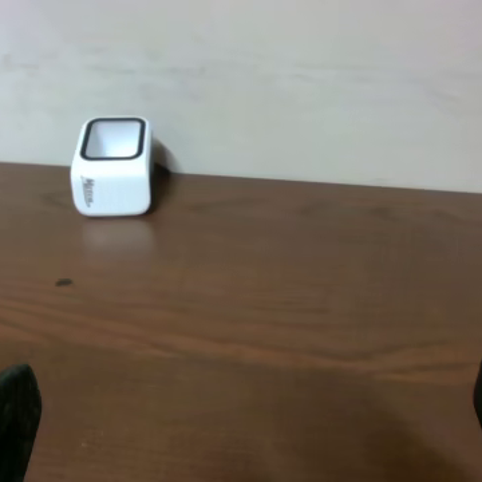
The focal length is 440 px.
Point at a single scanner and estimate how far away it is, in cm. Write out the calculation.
Position in the image: (114, 168)
Edge pixels: (71, 166), (153, 166)
Span in pixels = 153 - 71 = 82 px
Actual span ≈ 8.9 cm
Distance from the camera = focal length × actual span / span in pixels = 440 × 8.9 / 82 = 47.8 cm
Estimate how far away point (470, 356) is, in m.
0.33
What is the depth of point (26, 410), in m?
0.09
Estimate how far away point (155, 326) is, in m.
0.35
